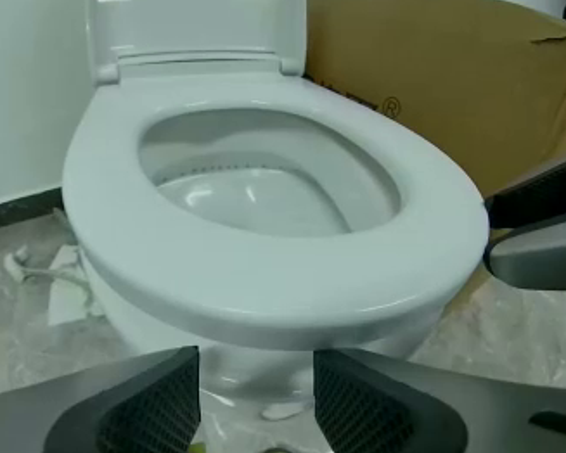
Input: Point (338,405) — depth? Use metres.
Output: 0.080
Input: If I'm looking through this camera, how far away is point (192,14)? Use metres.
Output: 0.365
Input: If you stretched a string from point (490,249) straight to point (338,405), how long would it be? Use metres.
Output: 0.100
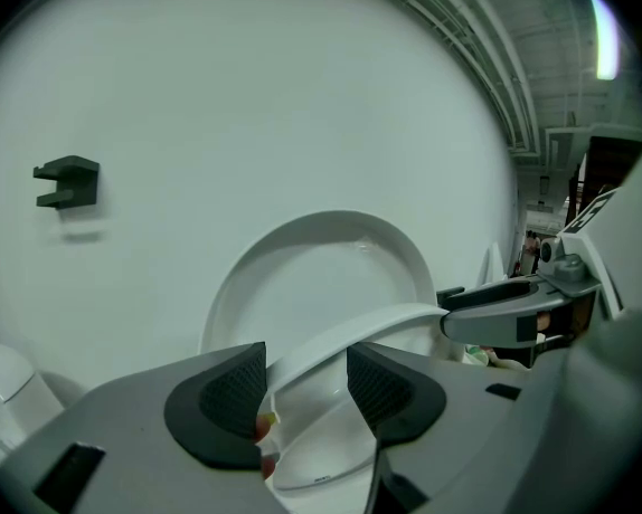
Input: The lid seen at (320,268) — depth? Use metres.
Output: 0.208
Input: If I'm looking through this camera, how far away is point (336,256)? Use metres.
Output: 0.216
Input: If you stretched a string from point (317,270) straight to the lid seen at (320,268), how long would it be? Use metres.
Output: 0.005
